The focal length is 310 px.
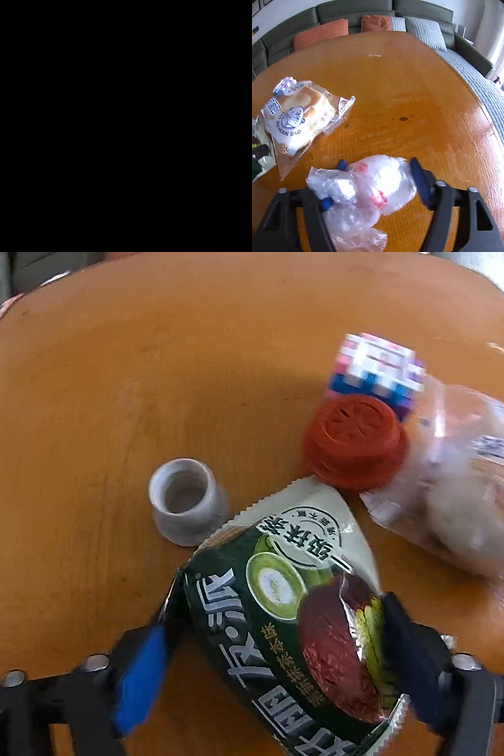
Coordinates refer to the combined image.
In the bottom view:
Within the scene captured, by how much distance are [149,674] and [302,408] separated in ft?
0.446

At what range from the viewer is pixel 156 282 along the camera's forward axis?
0.774 ft

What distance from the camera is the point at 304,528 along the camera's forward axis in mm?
94

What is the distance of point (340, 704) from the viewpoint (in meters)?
0.069

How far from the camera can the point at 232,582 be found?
3.34 inches

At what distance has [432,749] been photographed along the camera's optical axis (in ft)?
0.267

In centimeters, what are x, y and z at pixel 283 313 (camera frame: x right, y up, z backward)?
(1.9, 13.8, -19.7)

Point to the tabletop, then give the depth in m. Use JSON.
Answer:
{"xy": [77, 407], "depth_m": 0.164}

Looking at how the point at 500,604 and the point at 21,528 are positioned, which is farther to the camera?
the point at 21,528

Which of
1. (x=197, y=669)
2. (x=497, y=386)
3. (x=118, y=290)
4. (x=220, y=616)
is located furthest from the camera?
(x=118, y=290)

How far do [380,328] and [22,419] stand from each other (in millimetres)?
257

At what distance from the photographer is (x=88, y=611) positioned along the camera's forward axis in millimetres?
113

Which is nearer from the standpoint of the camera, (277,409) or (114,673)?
(114,673)

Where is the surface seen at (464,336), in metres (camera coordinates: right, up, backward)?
(0.178, 0.152, -0.198)

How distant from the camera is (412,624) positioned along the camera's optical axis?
0.079m

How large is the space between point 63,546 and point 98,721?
0.096 meters

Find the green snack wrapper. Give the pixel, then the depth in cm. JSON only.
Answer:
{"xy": [301, 636], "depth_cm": 7.6}

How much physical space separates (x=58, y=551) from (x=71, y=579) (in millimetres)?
16

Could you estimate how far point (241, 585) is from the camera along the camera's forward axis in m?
0.084
